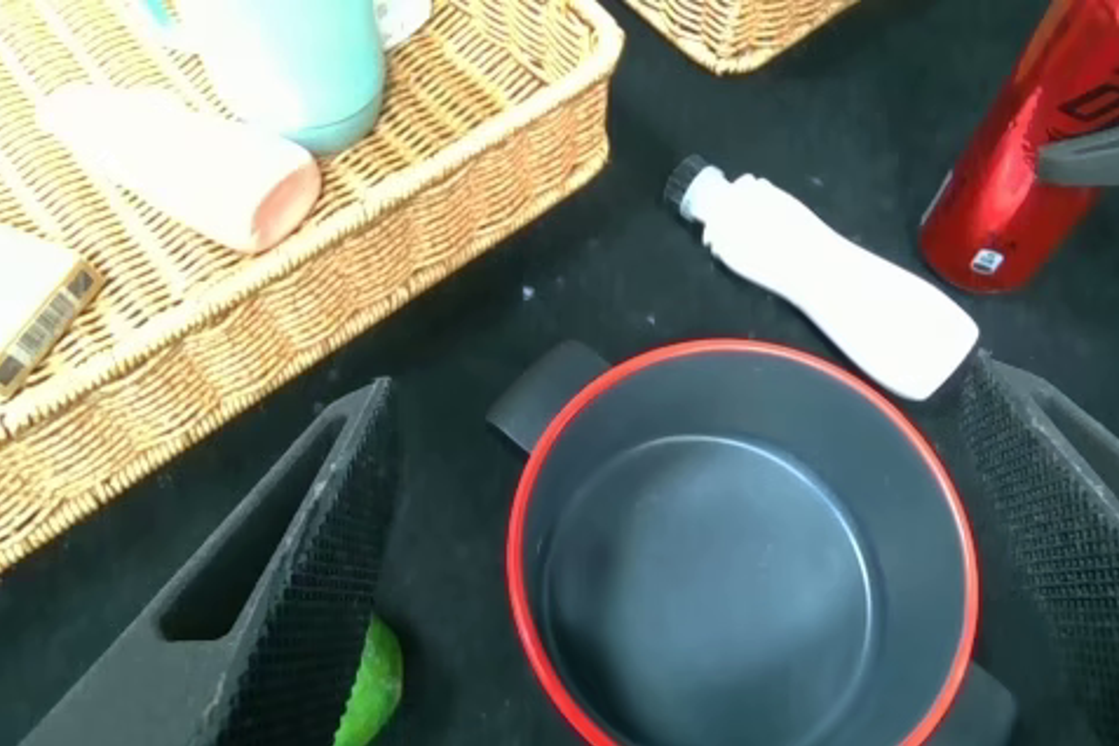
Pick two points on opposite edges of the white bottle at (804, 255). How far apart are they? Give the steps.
Actual size ≈ 15.0 cm
Edge pixels: (683, 162), (954, 371)
Apparent size = √((954 - 683)² + (371 - 162)²) = 342 px
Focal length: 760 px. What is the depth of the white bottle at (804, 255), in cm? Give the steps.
Depth = focal length · actual size / apparent size = 760 · 15.0 / 342 = 33.3 cm
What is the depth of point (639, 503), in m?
0.31
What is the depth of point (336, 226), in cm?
27.1
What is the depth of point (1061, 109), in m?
0.27
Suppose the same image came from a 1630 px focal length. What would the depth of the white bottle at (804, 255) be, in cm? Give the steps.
Depth = focal length · actual size / apparent size = 1630 · 15.0 / 342 = 71.5 cm
